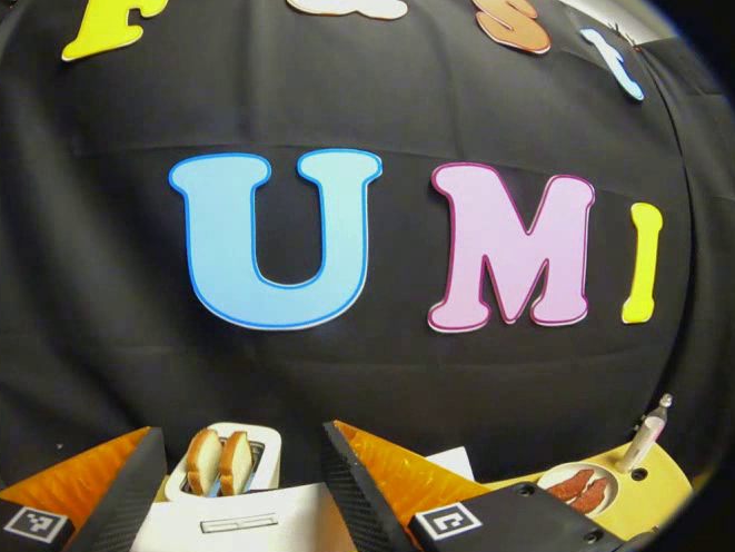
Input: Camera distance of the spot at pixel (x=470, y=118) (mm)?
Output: 556 mm.
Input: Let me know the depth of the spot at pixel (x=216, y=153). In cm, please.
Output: 48.7 cm.
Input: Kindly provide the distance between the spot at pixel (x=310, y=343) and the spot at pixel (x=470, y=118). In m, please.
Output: 0.510 m.
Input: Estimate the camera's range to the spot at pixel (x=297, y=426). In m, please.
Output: 0.549 m.
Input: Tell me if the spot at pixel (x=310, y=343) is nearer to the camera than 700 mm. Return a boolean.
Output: True
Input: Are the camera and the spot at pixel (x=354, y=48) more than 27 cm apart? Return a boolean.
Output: True
